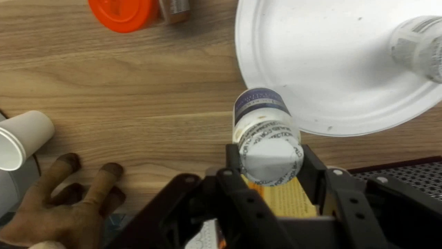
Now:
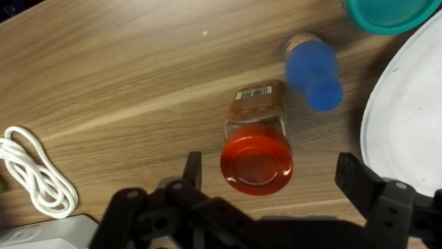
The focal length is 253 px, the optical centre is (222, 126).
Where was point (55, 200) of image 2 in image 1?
out of view
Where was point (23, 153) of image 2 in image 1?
out of view
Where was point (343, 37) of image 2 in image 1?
out of view
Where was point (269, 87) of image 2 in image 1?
out of view
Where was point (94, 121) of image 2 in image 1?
out of view
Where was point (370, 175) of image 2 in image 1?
on the gripper
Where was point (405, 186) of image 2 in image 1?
on the gripper
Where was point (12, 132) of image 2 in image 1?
out of view
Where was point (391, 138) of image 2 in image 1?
[279, 45]
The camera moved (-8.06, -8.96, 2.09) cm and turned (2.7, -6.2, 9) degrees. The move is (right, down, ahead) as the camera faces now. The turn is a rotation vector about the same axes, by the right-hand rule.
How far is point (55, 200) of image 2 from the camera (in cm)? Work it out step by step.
Match in image 1: out of view, so can't triangulate
Depth by eye: about 35.6 cm
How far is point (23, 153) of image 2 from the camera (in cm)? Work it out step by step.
Match in image 1: out of view, so can't triangulate
Depth by eye: about 32.5 cm
